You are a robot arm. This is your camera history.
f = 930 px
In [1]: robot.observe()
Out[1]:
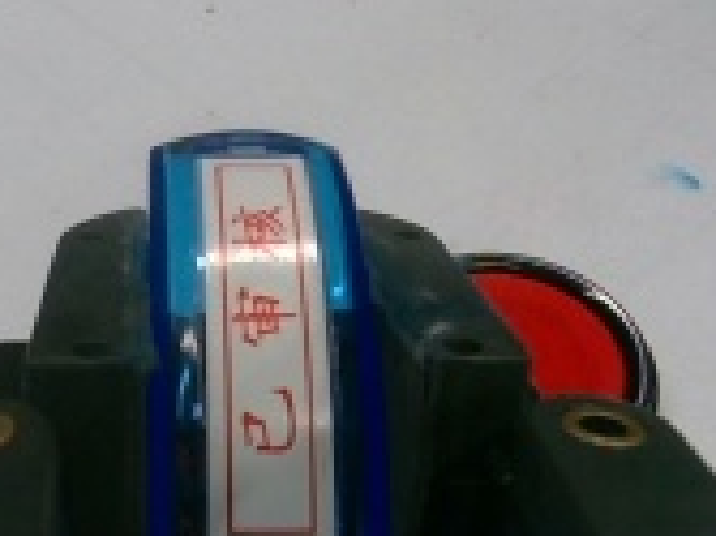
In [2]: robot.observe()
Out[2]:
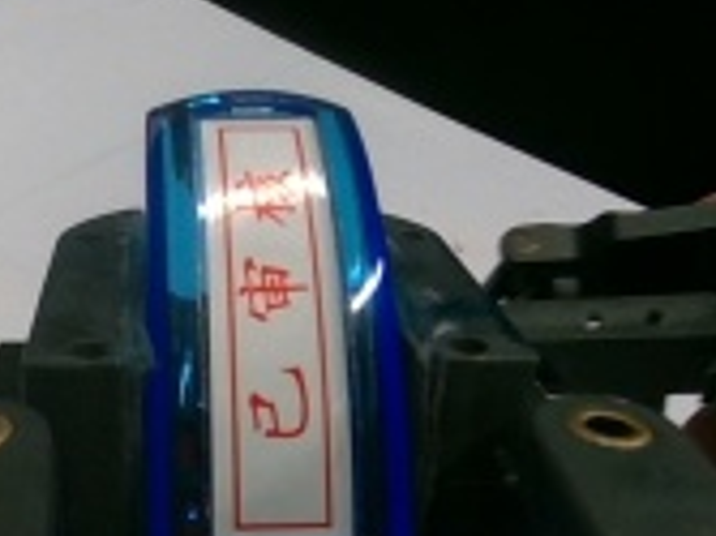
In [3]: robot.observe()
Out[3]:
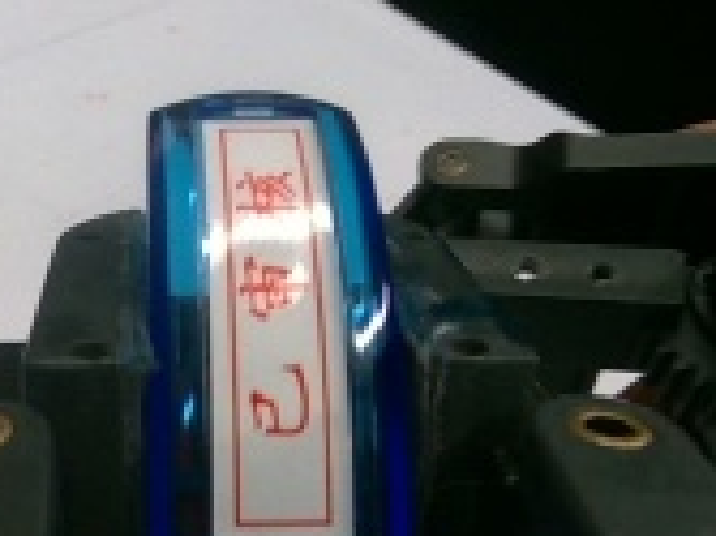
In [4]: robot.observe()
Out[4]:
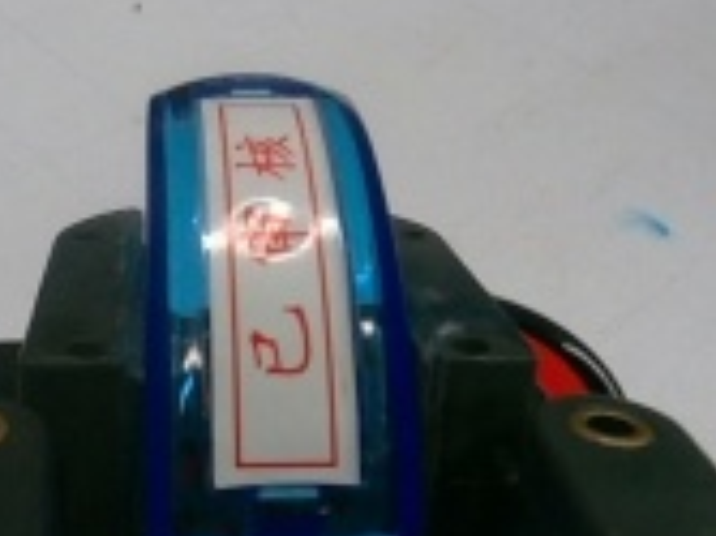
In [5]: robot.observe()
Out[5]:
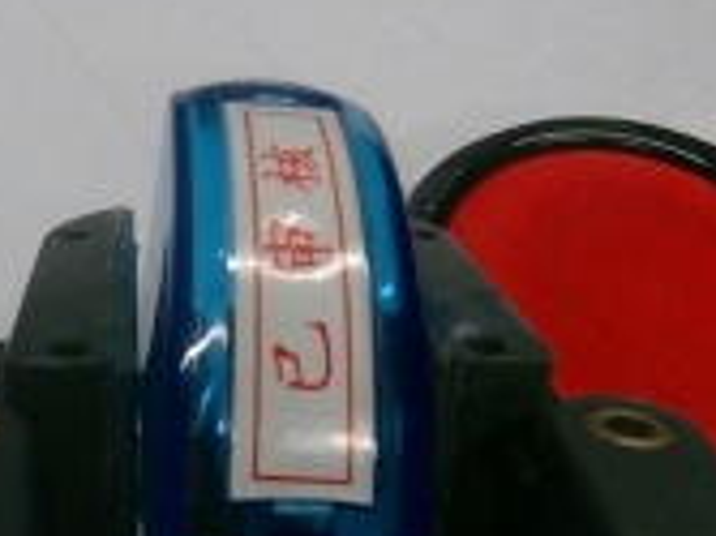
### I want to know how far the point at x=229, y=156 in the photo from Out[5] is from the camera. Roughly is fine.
It's roughly 3 inches from the lens.

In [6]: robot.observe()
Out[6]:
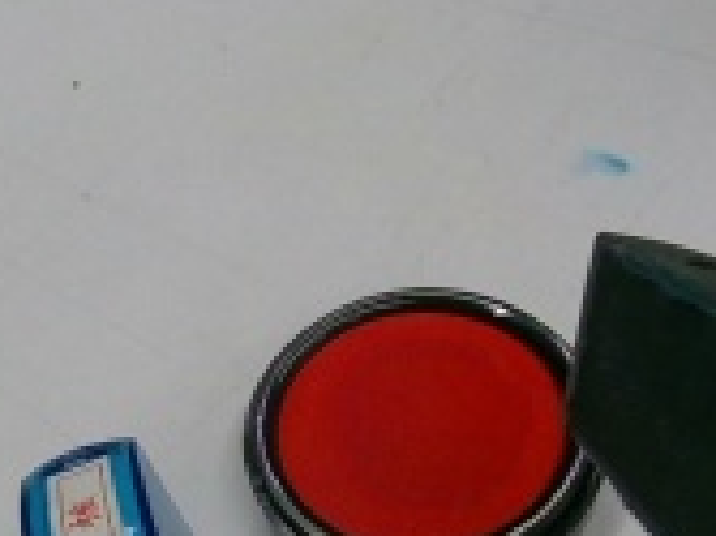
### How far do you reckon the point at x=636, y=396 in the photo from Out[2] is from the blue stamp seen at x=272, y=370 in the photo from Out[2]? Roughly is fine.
5 inches

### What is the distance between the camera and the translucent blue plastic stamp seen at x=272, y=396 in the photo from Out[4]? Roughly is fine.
Approximately 3 inches.

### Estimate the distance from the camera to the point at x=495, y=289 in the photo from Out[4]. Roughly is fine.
It's roughly 9 inches from the lens.

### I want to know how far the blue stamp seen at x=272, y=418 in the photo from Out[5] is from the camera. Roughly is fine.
The camera is 3 inches from the blue stamp seen at x=272, y=418 in the photo from Out[5].

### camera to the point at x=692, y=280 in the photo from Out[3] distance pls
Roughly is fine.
6 inches.

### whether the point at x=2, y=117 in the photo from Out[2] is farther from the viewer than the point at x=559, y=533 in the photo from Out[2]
yes

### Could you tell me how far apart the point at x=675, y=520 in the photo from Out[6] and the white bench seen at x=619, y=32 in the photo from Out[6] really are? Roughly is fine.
Around 8 inches, point to point.

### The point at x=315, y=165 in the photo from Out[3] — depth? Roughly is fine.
About 4 inches.

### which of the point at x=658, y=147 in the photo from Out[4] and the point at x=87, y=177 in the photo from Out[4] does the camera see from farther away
It's the point at x=658, y=147 in the photo from Out[4].

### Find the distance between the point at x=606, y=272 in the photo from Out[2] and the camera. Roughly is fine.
It's 8 inches away.

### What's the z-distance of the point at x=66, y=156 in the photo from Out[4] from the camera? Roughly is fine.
10 inches.

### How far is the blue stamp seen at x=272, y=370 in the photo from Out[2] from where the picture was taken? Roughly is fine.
Close to 3 inches.

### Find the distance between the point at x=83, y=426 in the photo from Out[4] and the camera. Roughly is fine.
Depth: 3 inches.

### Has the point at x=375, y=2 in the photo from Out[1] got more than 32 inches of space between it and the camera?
no

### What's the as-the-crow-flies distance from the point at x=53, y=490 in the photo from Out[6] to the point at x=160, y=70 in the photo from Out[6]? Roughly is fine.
That's roughly 8 inches.

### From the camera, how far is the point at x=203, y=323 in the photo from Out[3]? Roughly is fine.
Around 4 inches.

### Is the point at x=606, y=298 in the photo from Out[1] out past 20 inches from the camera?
no

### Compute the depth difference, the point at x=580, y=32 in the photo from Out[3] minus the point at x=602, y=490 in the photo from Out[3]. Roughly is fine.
The point at x=580, y=32 in the photo from Out[3] is farther by 25 inches.

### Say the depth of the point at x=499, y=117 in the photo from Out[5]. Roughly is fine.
Maybe 7 inches.

